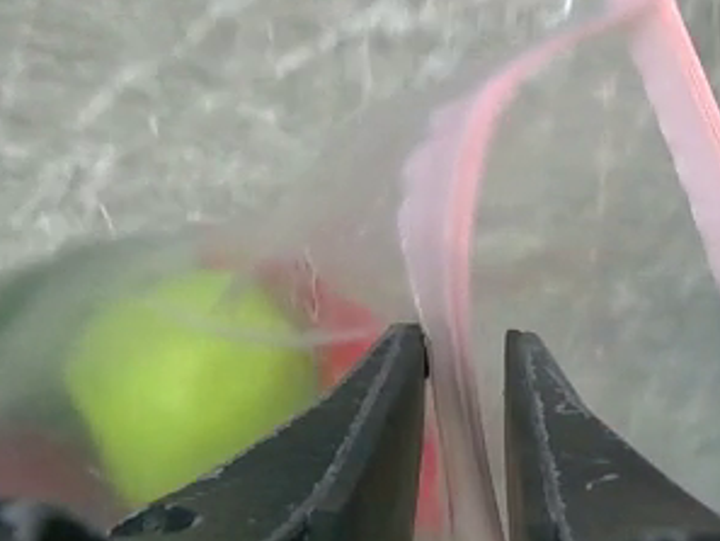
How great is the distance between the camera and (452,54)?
54.0cm

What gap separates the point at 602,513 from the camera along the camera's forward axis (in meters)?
0.077

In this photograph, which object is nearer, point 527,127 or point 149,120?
point 149,120

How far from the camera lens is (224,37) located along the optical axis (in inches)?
20.14

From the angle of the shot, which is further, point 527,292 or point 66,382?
point 527,292

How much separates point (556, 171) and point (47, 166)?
266 mm

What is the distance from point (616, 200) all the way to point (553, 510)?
1.586 ft

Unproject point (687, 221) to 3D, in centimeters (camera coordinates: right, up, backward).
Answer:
(19.5, 2.9, -54.5)

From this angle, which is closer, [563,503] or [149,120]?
[563,503]

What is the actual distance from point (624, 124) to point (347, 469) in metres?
0.500

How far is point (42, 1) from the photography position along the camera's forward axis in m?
0.496

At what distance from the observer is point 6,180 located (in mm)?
469

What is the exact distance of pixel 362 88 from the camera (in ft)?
1.712

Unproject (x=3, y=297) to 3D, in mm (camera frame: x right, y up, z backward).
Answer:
(-158, -11, -454)

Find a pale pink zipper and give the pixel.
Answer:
(713, 195)

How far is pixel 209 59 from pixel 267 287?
0.412 ft

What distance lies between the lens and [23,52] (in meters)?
0.487

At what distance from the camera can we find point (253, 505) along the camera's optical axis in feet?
0.270
